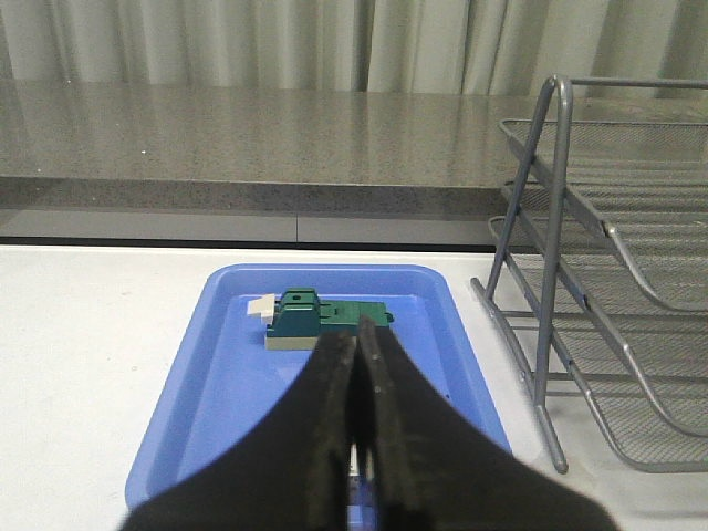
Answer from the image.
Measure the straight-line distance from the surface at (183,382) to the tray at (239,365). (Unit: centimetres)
6.6 centimetres
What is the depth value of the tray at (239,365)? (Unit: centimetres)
50.4 centimetres
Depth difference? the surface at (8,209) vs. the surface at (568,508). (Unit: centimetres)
63.5 centimetres
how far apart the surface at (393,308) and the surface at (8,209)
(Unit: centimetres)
50.4 centimetres
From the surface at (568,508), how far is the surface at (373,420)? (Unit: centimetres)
3.5 centimetres
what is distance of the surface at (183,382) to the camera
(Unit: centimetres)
44.8 centimetres
